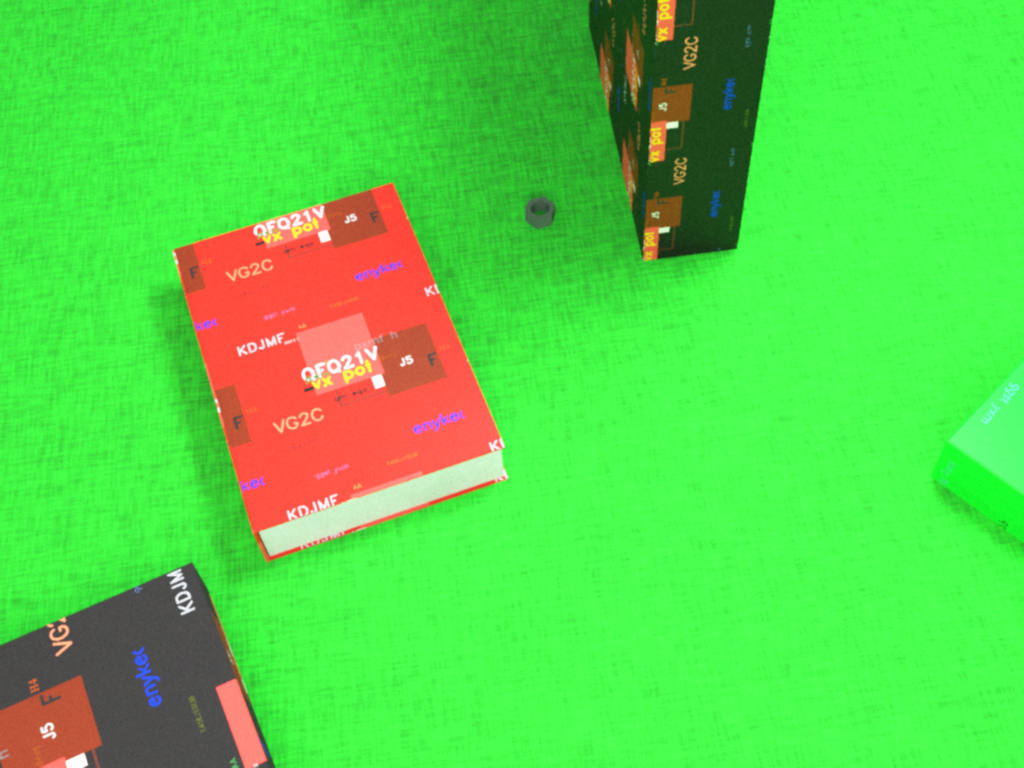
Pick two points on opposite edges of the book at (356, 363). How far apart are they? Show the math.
Physical span ≈ 12.8 cm
Edges: (217, 406), (455, 333)
Apparent span = √((455 − 217)² + (406 − 333)²) = 249 px
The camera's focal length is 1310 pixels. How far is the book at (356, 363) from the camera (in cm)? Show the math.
Distance from the camera = focal length × physical span ÷ apparent span = 1310 × 12.8 ÷ 249 = 67.3 cm
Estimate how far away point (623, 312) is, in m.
0.725
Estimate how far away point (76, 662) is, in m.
0.592
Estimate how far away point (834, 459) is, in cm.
66.8
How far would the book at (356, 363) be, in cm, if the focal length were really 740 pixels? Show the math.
Distance from the camera = focal length × physical span ÷ apparent span = 740 × 12.8 ÷ 249 = 38.0 cm
